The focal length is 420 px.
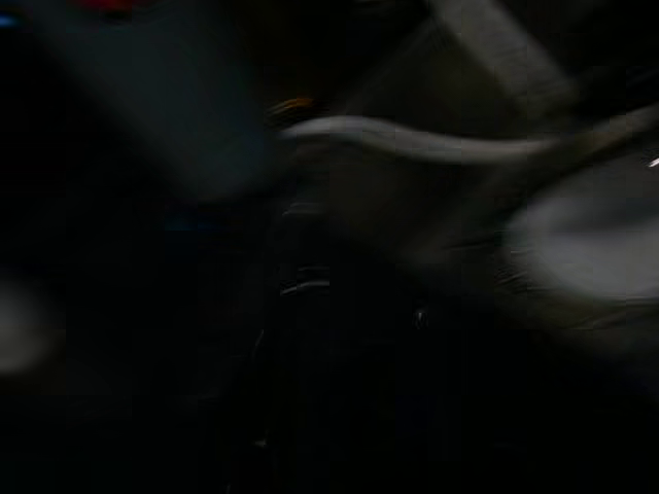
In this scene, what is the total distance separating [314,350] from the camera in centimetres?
12.1

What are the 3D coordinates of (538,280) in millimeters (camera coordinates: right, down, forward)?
(187, 31, 390)

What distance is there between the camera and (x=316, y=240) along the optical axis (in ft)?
0.519

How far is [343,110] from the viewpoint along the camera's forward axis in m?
0.382

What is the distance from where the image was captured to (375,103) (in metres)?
0.387

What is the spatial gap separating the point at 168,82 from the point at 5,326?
21.1 centimetres

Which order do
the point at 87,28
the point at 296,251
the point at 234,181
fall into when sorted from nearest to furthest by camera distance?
1. the point at 296,251
2. the point at 87,28
3. the point at 234,181

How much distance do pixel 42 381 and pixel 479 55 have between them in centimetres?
46.8

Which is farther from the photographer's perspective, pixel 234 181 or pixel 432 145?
pixel 432 145

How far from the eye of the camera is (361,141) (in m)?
0.372

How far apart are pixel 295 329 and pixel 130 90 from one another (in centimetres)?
22.1

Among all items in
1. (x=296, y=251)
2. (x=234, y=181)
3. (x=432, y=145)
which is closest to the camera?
(x=296, y=251)

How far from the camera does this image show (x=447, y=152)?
0.389m

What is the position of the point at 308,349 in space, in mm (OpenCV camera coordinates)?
(-8, 29, 120)

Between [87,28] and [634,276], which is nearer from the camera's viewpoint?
[87,28]

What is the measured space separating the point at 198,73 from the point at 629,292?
372 mm

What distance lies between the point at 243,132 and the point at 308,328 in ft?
0.686

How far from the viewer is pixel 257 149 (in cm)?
30.7

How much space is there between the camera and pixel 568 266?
38.4 cm

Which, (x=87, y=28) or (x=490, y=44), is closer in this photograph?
(x=87, y=28)

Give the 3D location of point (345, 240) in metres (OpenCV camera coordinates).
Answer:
(0.004, -0.002, 0.156)

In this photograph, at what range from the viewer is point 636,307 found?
1.122 feet

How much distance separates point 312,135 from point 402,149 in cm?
8.8
